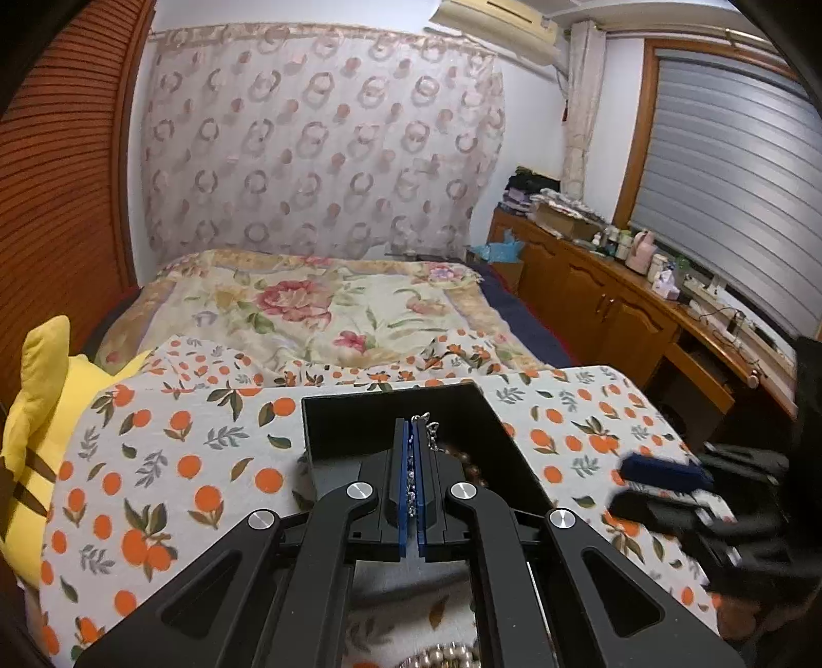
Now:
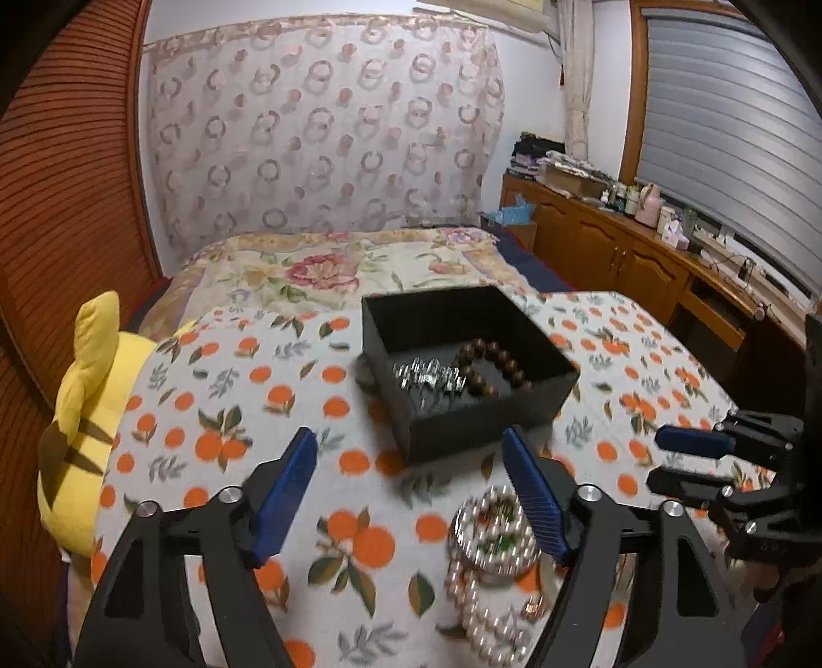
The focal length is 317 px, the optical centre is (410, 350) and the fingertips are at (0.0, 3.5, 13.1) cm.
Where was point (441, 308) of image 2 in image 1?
[398, 410]
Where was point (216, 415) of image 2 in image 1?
[141, 510]
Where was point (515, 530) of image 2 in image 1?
out of view
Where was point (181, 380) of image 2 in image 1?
[110, 454]
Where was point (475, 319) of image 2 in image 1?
[439, 420]
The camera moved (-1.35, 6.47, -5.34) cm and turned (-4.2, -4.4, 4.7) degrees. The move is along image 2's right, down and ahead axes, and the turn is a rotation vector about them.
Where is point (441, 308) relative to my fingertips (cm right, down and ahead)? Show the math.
In image 1: (398, 410)
Lens distortion: small
With the camera's turn undone = (398, 410) rotated by (4.2, 4.4, -4.7) degrees = (426, 386)
Disparity in y = 386 - 308 = 78 px
Pixels from centre = 386 - 350 = 36 px
Depth = (focal length * move down - pixels from centre * move ahead) / disparity = (317 * 6.47 - 36 * (-5.34)) / 78 = (2050.99 - (-192.24)) / 78 = 2243.23 / 78 = 28.8 cm
Right of the camera = (x - centre x) * depth / focal length = (441 - 410) * 28.8 / 317 = 2.8 cm
Down from the camera = (y - centre y) * depth / focal length = (308 - 350) * 28.8 / 317 = -3.8 cm
From the fingertips = (right, down, depth) - fingertips = (2.8, -3.8, 28.8) - (0.0, 3.5, 13.1) = (2.8, -7.3, 15.7) cm
Between the fingers? no
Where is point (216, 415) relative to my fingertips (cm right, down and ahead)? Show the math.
In image 1: (141, 510)
Lens distortion: too large to triangulate
Estimated depth ≈ 21.4 cm
Right of the camera ≈ -15.5 cm
Down from the camera ≈ 5.2 cm
From the fingertips = (right, down, depth) - fingertips = (-15.5, 5.2, 21.4) - (0.0, 3.5, 13.1) = (-15.5, 1.7, 8.3) cm
Between the fingers? no
